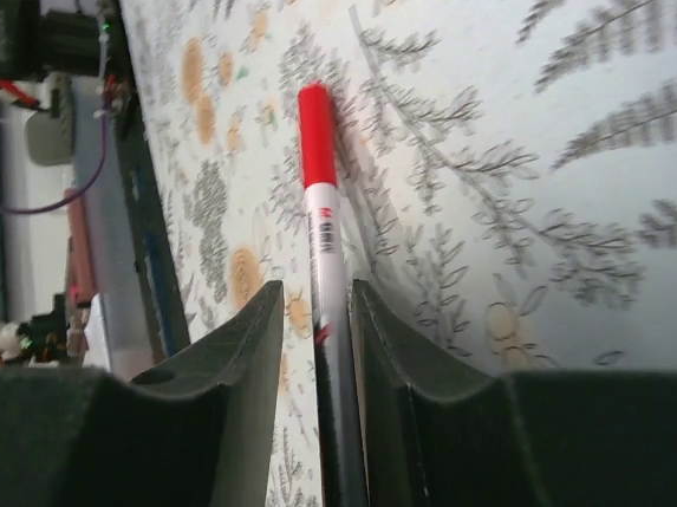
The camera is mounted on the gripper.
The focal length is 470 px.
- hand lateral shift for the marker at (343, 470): 0.007 metres right
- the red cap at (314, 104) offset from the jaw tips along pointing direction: 0.055 metres
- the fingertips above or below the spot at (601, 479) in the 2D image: above
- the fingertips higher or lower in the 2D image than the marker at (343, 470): higher
